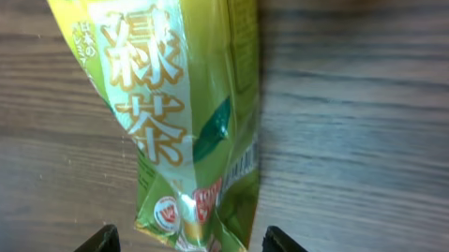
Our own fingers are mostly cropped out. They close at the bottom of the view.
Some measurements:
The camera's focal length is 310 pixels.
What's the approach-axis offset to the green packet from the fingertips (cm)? around 0.6 centimetres
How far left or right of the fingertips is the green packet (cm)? 0.7 centimetres left
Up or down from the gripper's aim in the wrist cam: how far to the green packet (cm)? 6.4 centimetres up
